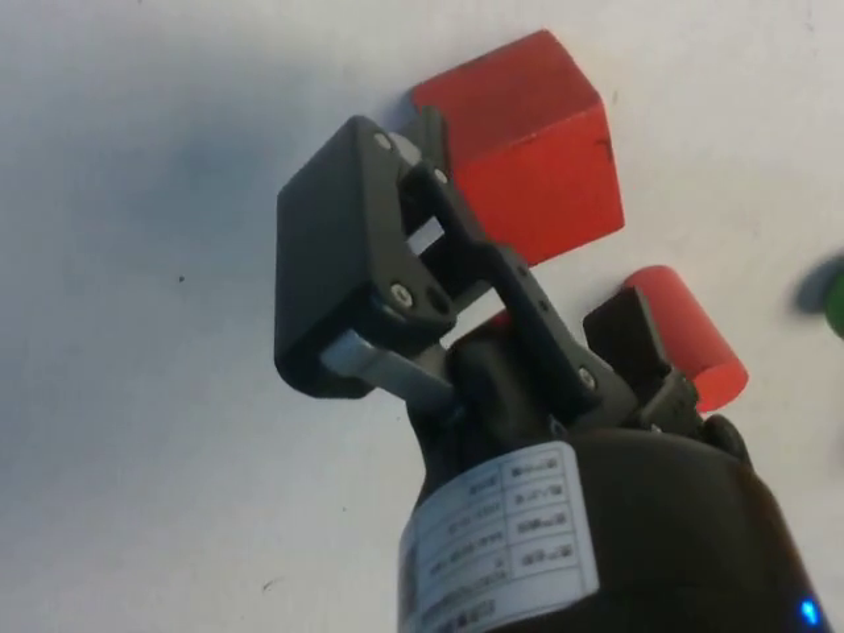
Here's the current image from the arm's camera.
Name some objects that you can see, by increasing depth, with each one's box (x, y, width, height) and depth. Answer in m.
red cube: [413, 30, 211, 235]; 0.234 m
red cylinder: [624, 266, 125, 147]; 0.320 m

